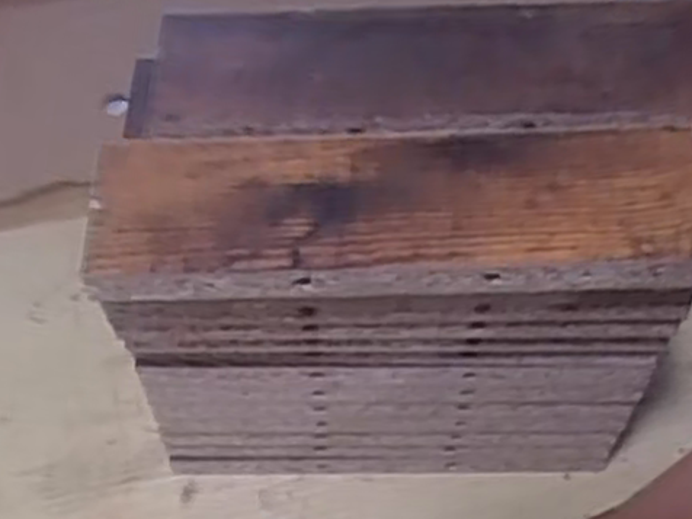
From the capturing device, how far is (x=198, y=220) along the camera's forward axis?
14.66 inches

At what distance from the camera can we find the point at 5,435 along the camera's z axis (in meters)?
0.554

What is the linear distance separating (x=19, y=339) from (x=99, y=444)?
8.7 cm

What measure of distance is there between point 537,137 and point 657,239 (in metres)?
0.059

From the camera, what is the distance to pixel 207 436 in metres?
0.499

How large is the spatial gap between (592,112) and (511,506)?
0.704ft

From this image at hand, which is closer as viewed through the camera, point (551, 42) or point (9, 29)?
point (551, 42)

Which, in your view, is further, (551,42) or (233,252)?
(551,42)

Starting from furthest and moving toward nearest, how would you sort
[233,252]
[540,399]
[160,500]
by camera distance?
[160,500] > [540,399] > [233,252]

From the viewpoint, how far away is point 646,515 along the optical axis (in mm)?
314

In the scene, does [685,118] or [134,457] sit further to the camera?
[134,457]

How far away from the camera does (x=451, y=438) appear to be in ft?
1.625

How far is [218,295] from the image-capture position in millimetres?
368

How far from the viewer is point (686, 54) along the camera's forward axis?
0.408 metres

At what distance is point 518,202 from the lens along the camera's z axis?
37.0 centimetres

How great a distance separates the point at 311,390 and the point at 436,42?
154mm

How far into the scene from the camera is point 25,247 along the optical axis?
629mm

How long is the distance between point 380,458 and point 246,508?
0.235ft

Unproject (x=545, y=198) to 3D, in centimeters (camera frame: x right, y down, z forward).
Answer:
(6.9, -2.1, 37.2)

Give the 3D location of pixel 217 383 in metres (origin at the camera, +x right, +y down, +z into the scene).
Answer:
(-0.056, 0.053, 0.455)

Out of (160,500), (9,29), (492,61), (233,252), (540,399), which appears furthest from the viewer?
(9,29)

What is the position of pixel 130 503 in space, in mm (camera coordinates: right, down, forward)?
(-109, 123, 526)
